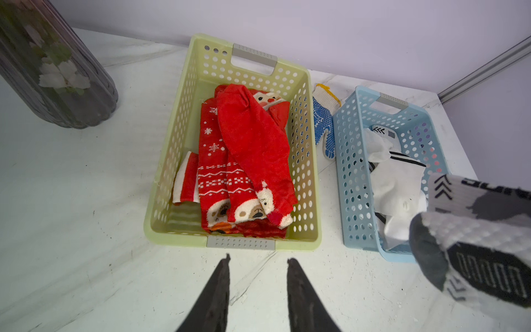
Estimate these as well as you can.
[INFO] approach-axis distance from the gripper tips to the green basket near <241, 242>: 3.5 inches
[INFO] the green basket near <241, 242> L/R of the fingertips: left
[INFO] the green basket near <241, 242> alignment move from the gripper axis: 0.9 inches left, then 3.2 inches down
